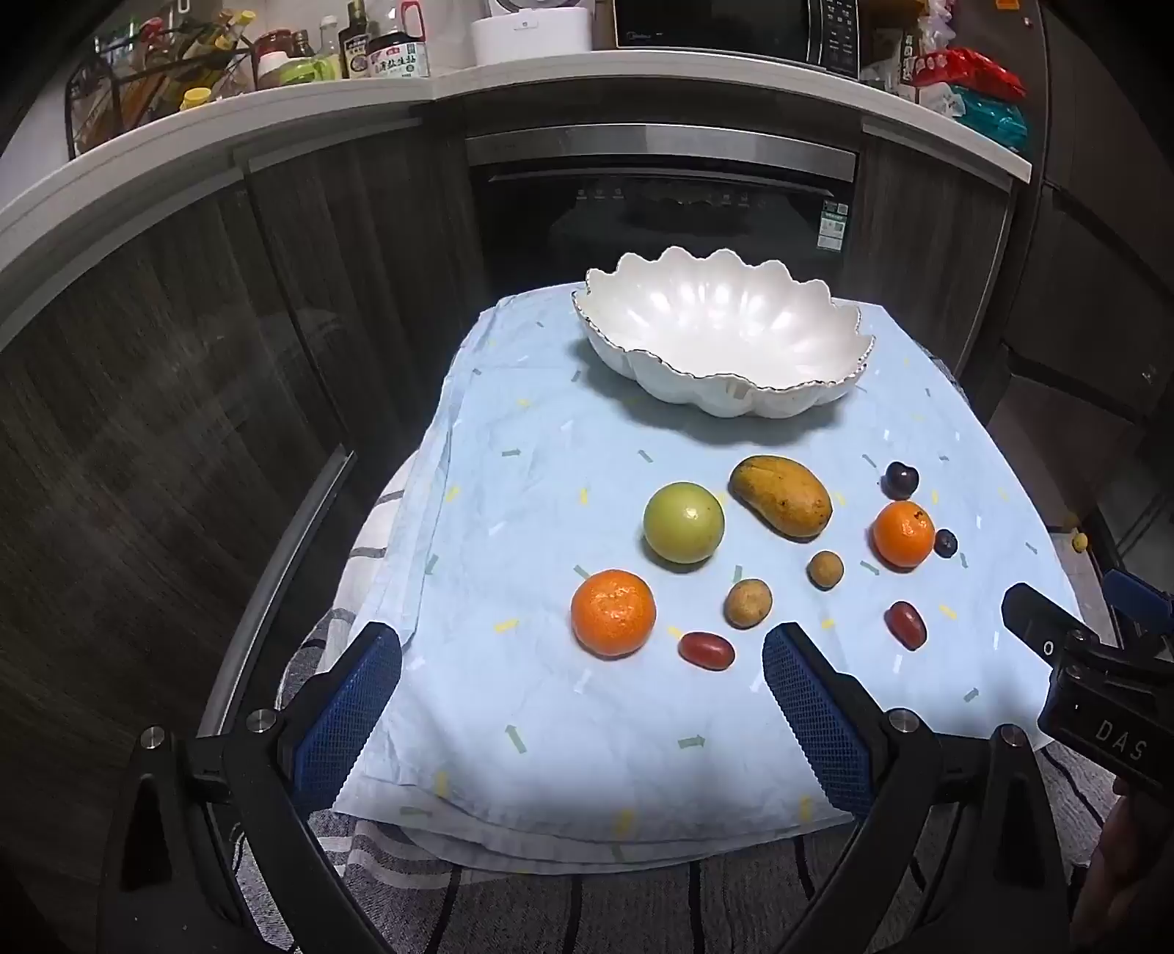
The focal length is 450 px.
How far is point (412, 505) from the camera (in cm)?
31.5
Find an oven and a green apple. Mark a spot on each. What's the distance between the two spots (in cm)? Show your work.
Oven: pixel (661, 205), depth ≈ 55.9 cm
Green apple: pixel (683, 522), depth ≈ 24.7 cm
Offset in the image plane ≈ 44.6 cm
Depth offset = 55.9 − 24.7 = 31.2 cm
Total distance = √(offset in the image plane² + depth offset²) = √(44.6² + 31.2²) = 54.4 cm
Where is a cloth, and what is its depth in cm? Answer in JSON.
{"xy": [558, 733], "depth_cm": 20.8}
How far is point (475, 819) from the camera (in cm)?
16.7
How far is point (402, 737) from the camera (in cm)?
20.3
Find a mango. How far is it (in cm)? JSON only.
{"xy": [780, 494], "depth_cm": 26.9}
